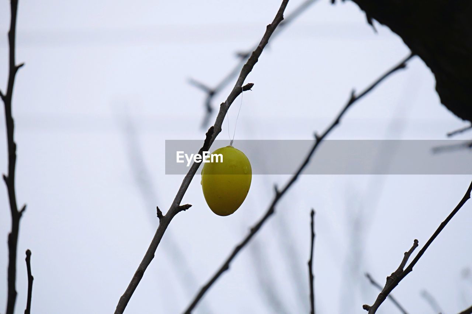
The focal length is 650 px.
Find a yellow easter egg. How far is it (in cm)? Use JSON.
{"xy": [226, 180], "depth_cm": 60.6}
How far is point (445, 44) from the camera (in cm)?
60.0
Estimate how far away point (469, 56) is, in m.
0.587
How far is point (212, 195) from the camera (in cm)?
61.3
